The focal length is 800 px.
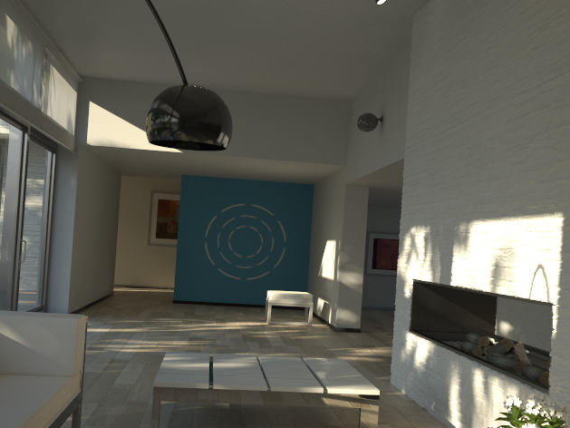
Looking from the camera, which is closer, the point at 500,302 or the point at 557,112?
the point at 557,112

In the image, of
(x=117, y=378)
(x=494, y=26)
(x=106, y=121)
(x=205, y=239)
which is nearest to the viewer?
(x=494, y=26)

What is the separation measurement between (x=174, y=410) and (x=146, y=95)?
242 inches

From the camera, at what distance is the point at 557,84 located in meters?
3.67

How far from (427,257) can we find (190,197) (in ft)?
28.1

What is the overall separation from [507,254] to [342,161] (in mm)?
6550

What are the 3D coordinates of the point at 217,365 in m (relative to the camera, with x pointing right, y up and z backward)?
(-0.42, -0.93, -4.95)

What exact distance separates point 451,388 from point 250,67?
518cm

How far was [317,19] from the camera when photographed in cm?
701

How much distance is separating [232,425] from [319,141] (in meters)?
6.37

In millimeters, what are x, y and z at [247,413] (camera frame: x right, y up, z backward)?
(-233, -1257, -5043)

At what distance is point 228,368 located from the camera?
4.87m

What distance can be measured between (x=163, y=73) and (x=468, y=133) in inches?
221

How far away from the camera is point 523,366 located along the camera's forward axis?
14.9ft

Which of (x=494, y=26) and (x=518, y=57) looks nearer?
(x=518, y=57)

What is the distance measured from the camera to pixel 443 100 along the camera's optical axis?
559cm

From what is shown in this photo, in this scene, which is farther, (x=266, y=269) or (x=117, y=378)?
(x=266, y=269)

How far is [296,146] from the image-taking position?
10.6 metres

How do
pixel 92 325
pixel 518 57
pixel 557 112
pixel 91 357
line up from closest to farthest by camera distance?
pixel 557 112 → pixel 518 57 → pixel 91 357 → pixel 92 325

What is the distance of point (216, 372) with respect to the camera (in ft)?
15.4

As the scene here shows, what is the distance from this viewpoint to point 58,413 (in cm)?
355

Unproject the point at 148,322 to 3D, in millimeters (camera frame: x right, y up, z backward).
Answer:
(-1743, -1385, -10349)

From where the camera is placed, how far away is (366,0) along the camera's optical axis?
638 centimetres
